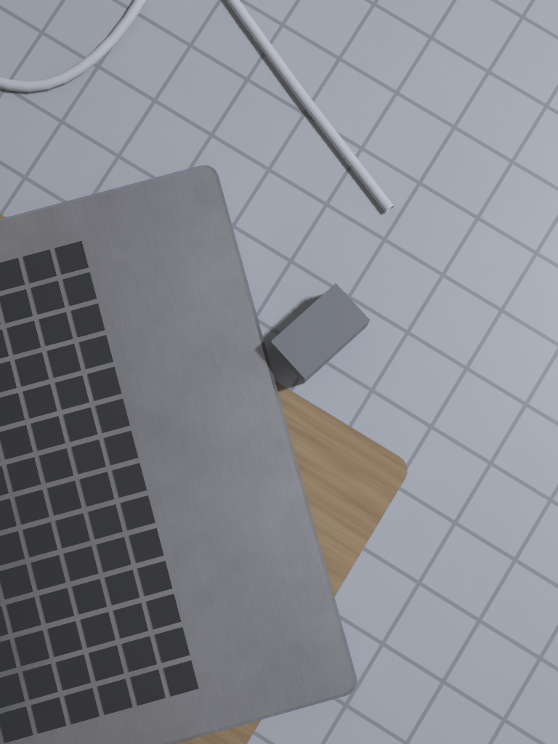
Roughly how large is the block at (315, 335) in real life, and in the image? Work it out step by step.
True span ≈ 5.1 cm
Edges: (285, 363), (353, 302)
Span in pixels = sqrt((353 - 285)^2 + (363 - 302)^2) = 91 px
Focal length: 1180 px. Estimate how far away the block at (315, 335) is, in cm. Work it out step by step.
Depth = focal length * true span / span in pixels = 1180 * 5.1 / 91 = 66.1 cm
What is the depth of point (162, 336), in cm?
67.7
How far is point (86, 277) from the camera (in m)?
0.679
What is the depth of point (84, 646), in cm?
65.8
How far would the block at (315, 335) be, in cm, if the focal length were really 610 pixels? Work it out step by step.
Depth = focal length * true span / span in pixels = 610 * 5.1 / 91 = 34.2 cm
